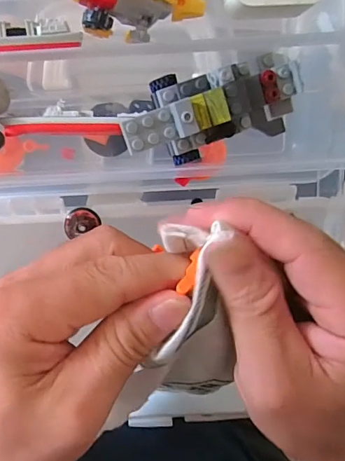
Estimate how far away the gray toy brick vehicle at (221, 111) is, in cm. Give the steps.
Edges: (123, 140), (301, 84)
True size ≈ 9.0 cm
Size in the image = √((301 − 123)² + (140 − 84)²) = 187 px
Focal length ≈ 430 px
Depth = focal length × true size ÷ size in the image = 430 × 9.0 ÷ 187 = 20.7 cm
